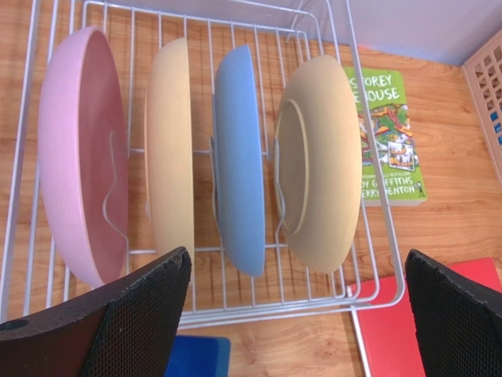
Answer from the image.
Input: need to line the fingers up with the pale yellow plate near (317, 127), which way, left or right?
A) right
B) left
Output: A) right
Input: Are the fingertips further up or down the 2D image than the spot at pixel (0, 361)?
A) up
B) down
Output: A) up
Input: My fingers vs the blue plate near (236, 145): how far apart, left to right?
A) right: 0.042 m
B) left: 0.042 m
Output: B) left: 0.042 m
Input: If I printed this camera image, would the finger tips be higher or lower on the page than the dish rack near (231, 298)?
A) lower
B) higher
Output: B) higher
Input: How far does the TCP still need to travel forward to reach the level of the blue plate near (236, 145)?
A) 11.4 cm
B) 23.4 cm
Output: A) 11.4 cm
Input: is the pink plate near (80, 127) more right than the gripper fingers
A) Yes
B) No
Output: B) No
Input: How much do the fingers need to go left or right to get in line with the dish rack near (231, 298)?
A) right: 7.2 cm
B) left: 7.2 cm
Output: B) left: 7.2 cm
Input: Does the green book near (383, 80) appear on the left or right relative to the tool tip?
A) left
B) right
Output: B) right
